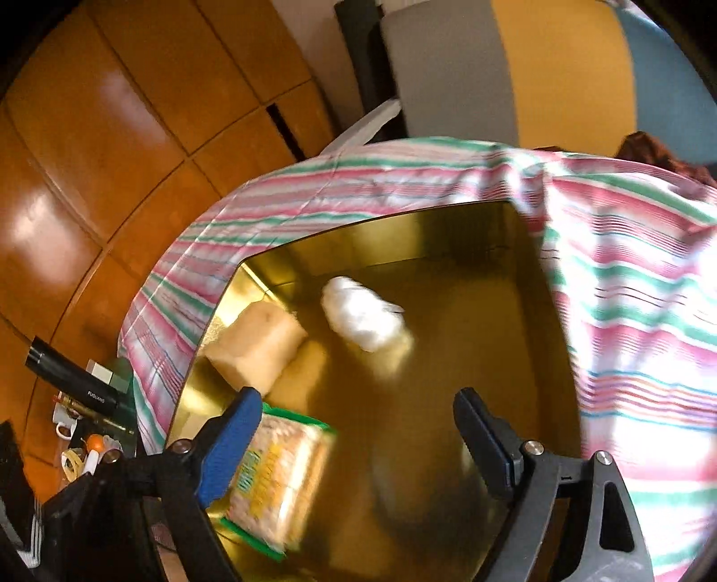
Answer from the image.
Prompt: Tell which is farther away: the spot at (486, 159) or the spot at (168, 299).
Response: spot at (168, 299)

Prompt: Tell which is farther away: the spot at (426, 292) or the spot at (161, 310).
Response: spot at (161, 310)

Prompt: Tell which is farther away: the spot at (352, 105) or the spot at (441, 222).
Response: spot at (352, 105)

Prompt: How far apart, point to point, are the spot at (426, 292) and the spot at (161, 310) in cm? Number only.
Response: 48.2

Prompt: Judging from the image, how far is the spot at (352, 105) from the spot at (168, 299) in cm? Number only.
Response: 116.9

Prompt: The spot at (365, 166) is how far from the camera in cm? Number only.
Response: 38.7

